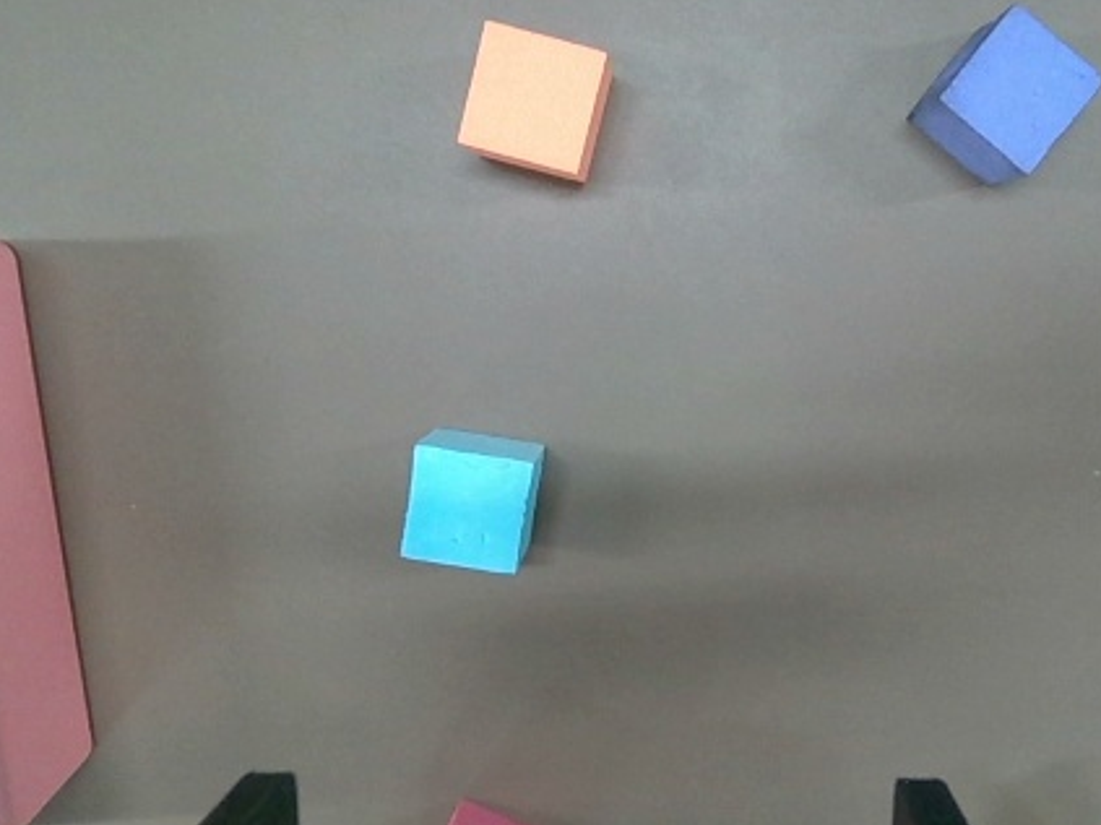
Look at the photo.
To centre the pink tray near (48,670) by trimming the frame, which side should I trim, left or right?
Right.
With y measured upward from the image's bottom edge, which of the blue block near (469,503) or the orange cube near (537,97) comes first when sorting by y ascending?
The blue block.
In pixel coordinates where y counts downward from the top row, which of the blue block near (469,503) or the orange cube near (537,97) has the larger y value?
The blue block.
